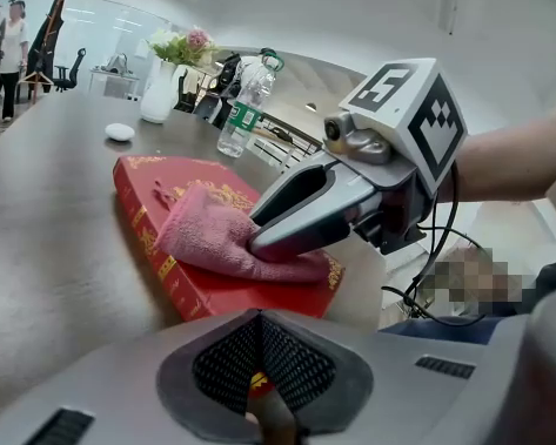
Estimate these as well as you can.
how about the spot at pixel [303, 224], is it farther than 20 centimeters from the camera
No.
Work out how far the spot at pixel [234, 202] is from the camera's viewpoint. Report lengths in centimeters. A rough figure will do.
That's 22 centimeters.
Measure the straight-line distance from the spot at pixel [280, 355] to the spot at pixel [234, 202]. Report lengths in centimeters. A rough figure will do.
About 17 centimeters.
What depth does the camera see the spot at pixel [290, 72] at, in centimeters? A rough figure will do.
Close to 393 centimeters.
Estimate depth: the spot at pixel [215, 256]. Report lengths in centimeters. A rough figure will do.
Roughly 11 centimeters from the viewpoint.
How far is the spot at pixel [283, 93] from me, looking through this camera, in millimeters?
Depth: 4236 millimeters.
